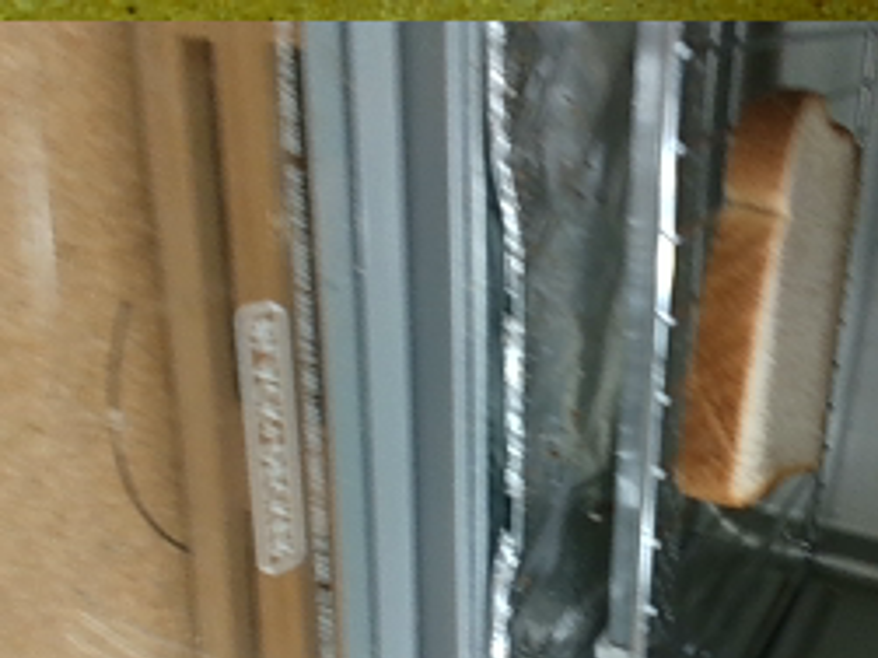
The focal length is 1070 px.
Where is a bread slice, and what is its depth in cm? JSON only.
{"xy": [760, 376], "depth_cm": 24.9}
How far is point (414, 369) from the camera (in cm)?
25.7
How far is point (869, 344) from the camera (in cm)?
45.6
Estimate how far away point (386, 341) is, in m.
0.246
